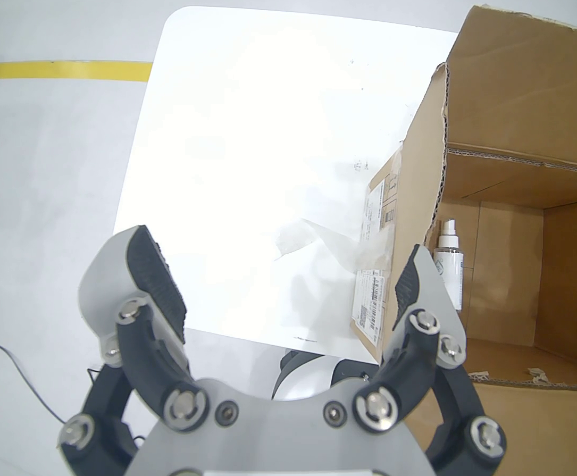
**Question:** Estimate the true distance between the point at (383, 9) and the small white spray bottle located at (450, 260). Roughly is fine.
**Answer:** 127 cm

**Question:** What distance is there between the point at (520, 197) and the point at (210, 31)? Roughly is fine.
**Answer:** 59 cm

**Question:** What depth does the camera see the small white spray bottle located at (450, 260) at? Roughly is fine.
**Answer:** 37 cm

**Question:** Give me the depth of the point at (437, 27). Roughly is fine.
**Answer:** 104 cm

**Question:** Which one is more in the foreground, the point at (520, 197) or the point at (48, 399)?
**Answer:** the point at (520, 197)

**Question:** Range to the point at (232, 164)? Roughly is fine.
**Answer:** 43 cm

